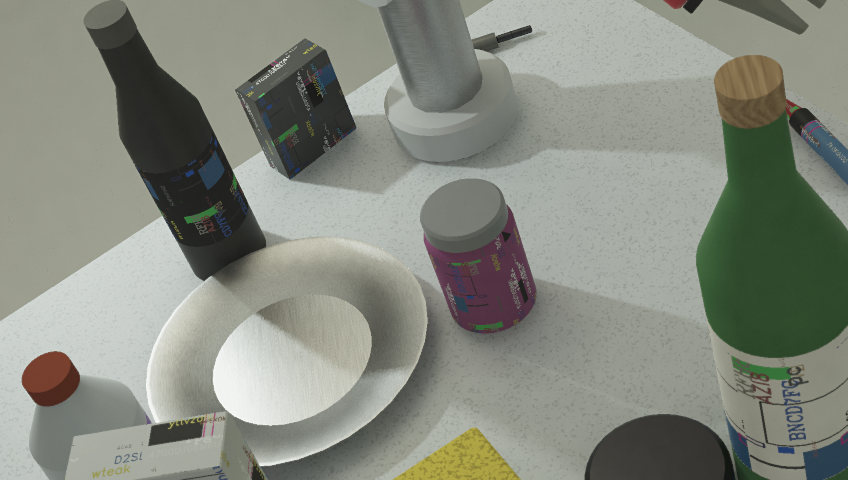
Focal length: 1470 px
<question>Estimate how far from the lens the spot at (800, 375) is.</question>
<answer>About 29.0 inches</answer>
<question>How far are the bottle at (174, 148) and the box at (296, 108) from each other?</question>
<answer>About 5.9 inches</answer>
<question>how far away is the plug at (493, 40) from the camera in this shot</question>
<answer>About 47.0 inches</answer>
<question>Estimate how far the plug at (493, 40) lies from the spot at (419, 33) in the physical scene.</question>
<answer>About 5.9 inches</answer>
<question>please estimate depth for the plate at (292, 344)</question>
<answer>About 40.5 inches</answer>
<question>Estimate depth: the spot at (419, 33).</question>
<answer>About 41.7 inches</answer>
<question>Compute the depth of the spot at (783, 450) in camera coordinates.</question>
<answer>About 30.9 inches</answer>
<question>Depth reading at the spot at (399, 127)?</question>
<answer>About 44.0 inches</answer>
